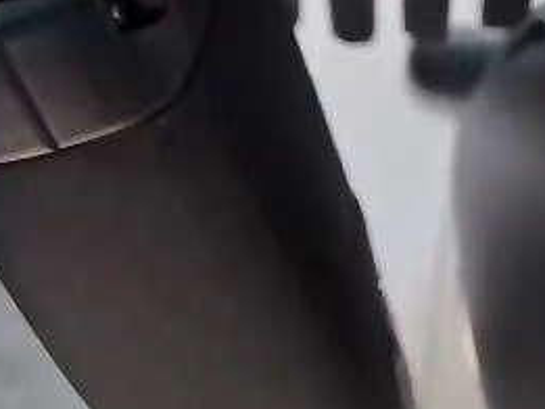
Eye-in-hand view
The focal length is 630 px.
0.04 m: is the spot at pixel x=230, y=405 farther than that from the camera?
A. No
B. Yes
B
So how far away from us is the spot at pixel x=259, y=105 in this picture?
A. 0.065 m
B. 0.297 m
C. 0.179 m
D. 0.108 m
A
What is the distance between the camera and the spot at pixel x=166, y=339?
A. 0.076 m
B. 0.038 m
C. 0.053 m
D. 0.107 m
A
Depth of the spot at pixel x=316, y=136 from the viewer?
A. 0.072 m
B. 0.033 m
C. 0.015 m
A
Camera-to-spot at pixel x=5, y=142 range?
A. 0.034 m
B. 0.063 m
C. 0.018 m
B
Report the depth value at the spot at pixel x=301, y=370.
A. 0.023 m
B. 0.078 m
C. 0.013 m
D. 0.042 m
B
